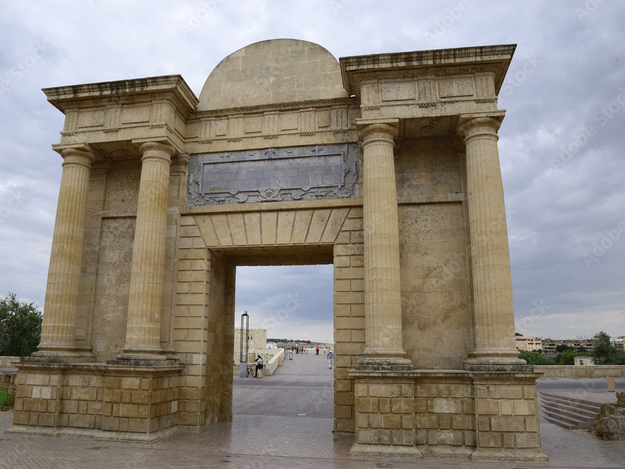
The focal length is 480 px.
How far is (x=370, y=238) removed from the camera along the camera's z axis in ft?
38.9

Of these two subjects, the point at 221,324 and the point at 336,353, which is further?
the point at 221,324

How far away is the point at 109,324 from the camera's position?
1390 cm

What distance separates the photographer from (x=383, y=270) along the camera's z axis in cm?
1158

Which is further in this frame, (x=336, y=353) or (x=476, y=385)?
(x=336, y=353)

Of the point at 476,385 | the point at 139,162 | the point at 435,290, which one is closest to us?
the point at 476,385

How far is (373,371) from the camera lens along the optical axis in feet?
35.2

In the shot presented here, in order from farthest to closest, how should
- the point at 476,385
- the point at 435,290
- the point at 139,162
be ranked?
the point at 139,162 > the point at 435,290 > the point at 476,385

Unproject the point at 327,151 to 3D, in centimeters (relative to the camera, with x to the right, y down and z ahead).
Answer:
(44, -237, 1377)

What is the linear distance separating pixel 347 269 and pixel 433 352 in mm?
3040

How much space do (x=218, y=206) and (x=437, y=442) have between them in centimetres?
843

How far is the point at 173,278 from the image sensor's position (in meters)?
13.8

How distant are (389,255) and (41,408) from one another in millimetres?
9826

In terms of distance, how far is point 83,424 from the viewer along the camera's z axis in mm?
12047

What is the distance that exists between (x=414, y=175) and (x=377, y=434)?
6.85 m

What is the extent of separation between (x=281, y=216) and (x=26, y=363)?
791 centimetres

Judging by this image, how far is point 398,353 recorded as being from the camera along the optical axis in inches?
438

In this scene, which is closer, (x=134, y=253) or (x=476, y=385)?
(x=476, y=385)

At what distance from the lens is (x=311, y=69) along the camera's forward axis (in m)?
14.8

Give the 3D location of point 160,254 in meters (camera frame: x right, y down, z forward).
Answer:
(-4.21, 0.55, 13.11)

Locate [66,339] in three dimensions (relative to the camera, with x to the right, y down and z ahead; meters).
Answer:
(-6.79, 2.89, 12.97)

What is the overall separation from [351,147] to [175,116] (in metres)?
5.35

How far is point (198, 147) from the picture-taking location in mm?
14595
